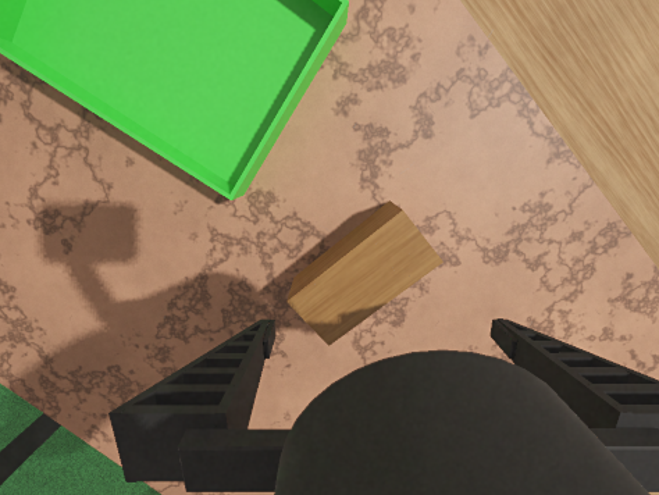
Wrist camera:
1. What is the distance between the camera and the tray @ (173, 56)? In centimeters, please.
18.5 centimetres
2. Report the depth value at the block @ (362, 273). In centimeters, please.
18.3 centimetres
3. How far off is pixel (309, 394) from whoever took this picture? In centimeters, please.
25.5 centimetres
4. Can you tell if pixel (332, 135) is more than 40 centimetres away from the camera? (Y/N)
N
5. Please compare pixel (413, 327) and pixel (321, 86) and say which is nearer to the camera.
pixel (321, 86)
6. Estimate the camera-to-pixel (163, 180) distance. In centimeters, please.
20.9 centimetres
